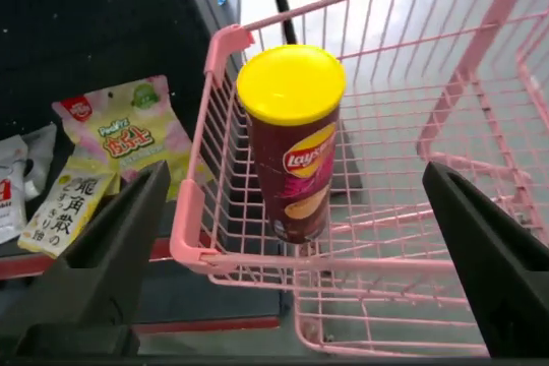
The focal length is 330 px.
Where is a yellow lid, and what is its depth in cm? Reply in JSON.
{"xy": [292, 77], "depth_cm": 21.2}
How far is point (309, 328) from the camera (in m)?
0.789
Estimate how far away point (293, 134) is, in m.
0.213
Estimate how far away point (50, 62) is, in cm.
59.0
